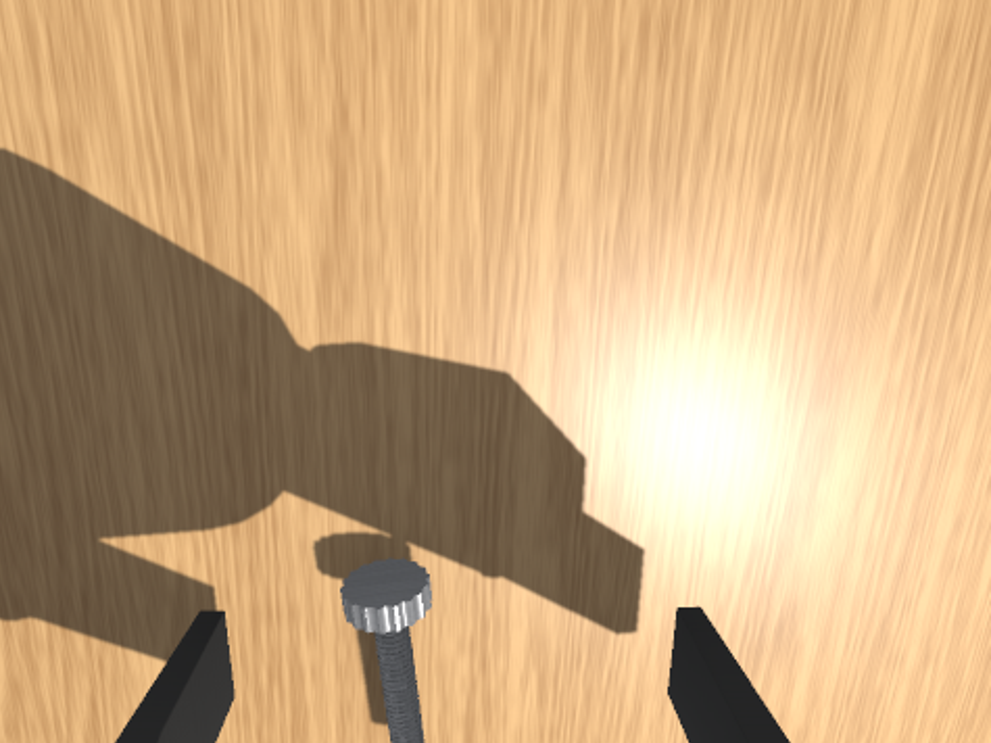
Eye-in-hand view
lateral correction for the bolt at pixel (391,608): left
lateral correction for the point at (361,155): left
lateral correction for the point at (518,589): right
tool-frame planar fingertip move to the point at (478,670) (millimetres; positive means right and down): (7, 14)
the point at (518,589) forward separation from the jaw tips along the tool axis (millimetres): 12
